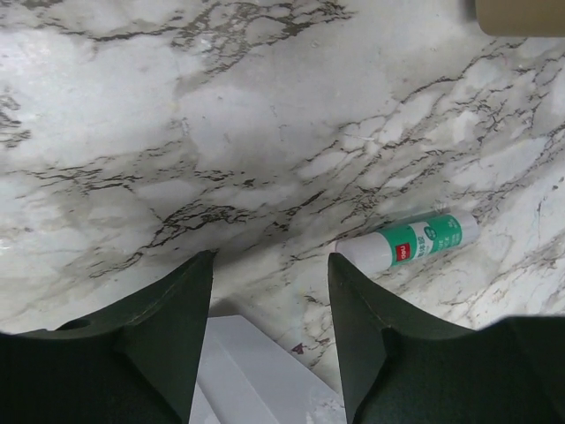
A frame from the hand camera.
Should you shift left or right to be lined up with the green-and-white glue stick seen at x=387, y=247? Right, as far as I can tell.
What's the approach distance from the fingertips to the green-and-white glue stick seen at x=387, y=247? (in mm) The green-and-white glue stick seen at x=387, y=247 is 17 mm ahead.
